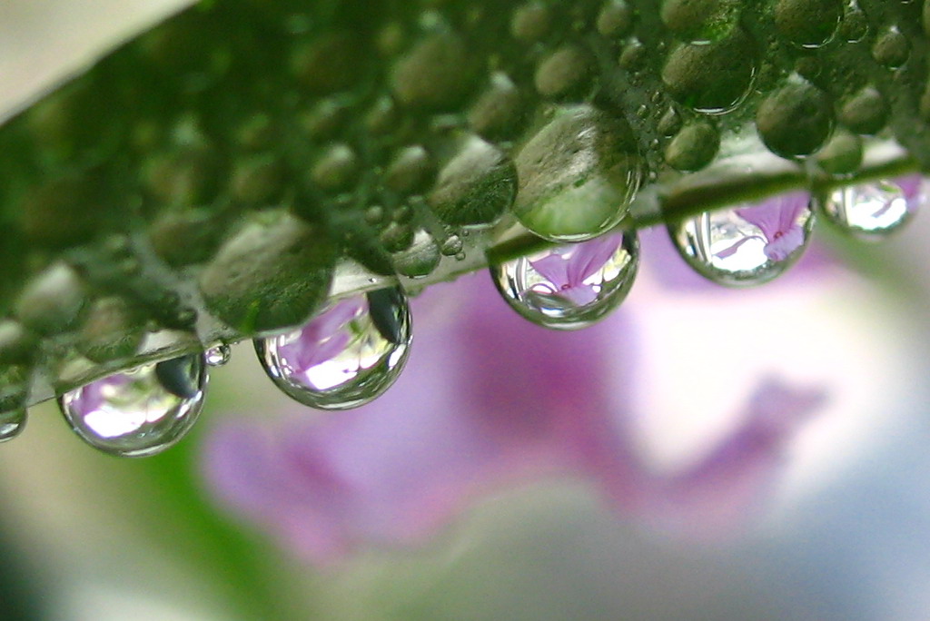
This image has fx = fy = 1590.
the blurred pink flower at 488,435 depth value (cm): 6
